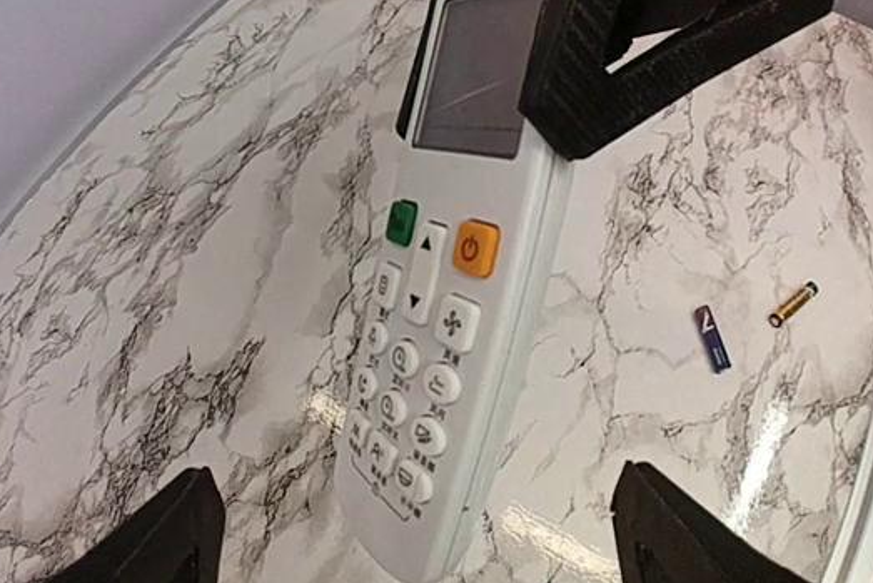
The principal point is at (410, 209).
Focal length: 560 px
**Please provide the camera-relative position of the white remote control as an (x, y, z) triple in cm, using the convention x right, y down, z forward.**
(1.2, 0.1, 10.2)

